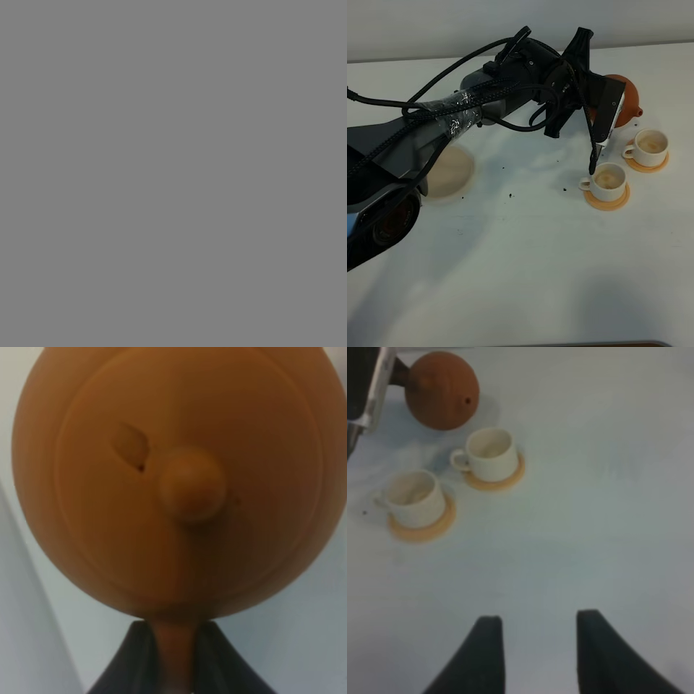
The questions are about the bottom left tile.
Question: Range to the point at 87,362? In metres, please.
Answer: 0.077m.

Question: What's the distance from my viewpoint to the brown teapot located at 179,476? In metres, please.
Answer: 0.079m.

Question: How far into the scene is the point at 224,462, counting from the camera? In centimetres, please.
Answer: 8.2cm.

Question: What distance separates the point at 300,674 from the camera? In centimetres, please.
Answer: 16.4cm.

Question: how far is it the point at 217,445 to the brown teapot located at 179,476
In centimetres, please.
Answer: 1.1cm.

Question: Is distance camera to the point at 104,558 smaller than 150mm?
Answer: Yes.

